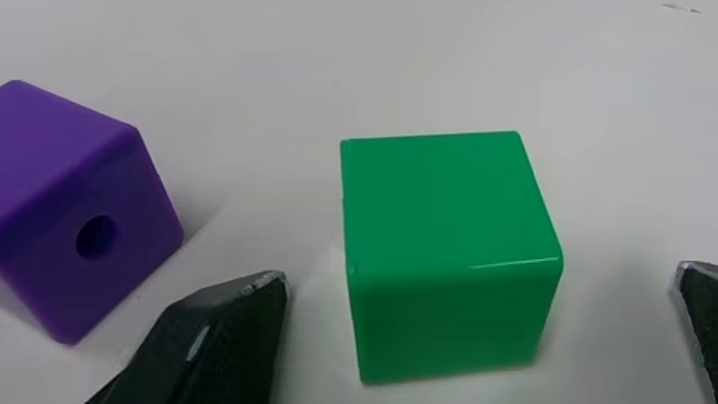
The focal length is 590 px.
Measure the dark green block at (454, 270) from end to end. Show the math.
Physical size ≈ 3.9 cm
Edge pixels: (446, 134), (461, 372)
Size in the image = √((461 − 446)² + (372 − 134)²) = 238 px
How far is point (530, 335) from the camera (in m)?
0.091
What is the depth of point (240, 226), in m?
0.117
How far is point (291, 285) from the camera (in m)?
0.110
